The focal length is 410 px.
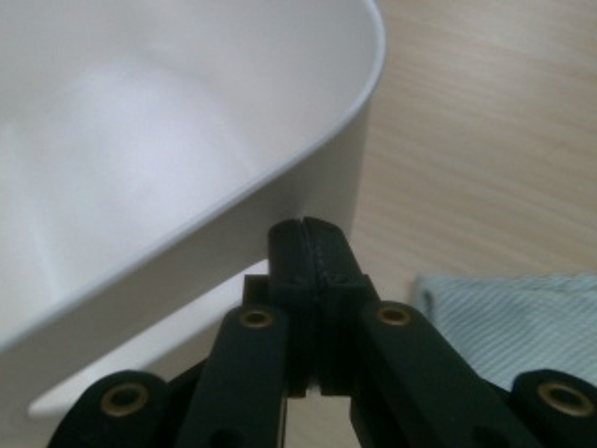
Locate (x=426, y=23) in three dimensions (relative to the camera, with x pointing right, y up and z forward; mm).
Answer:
(92, 146, 302)

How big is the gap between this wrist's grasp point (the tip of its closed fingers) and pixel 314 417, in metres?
0.12

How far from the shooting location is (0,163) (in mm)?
265

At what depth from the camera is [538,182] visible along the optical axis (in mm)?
245

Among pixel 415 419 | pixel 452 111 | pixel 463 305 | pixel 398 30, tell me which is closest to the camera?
pixel 415 419

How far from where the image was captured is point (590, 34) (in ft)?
0.95

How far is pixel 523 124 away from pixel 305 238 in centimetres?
22.3

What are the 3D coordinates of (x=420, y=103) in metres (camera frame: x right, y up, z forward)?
(0.079, 0.079, 0.273)

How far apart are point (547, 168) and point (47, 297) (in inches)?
11.99

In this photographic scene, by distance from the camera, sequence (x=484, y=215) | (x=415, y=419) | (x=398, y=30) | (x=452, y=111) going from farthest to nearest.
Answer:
(x=398, y=30) → (x=452, y=111) → (x=484, y=215) → (x=415, y=419)

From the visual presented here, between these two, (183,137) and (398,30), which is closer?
(183,137)

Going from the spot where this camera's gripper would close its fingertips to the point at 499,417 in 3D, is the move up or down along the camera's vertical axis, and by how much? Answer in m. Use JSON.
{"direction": "down", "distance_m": 0.017}

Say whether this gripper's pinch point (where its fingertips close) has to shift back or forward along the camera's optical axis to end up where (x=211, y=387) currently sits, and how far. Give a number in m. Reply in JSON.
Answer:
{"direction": "back", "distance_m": 0.058}

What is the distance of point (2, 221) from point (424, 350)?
27.3cm

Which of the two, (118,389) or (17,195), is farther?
(17,195)

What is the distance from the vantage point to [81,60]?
0.956 feet

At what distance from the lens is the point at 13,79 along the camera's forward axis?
27.6 centimetres

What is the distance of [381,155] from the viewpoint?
25.8 cm

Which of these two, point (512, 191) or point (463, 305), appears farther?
point (512, 191)

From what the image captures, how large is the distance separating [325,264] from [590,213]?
0.21m

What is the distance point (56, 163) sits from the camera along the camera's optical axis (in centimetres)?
26.9

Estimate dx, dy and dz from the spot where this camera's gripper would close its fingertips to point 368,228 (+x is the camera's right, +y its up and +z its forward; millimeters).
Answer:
(40, 4, 125)

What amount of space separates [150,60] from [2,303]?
0.20 m

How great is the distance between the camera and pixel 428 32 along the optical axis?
299 mm

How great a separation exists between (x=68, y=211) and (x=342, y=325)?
0.24 metres

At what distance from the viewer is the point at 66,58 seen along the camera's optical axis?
28.7 centimetres

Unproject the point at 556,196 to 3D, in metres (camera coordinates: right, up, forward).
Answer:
(0.145, 0.015, 0.241)
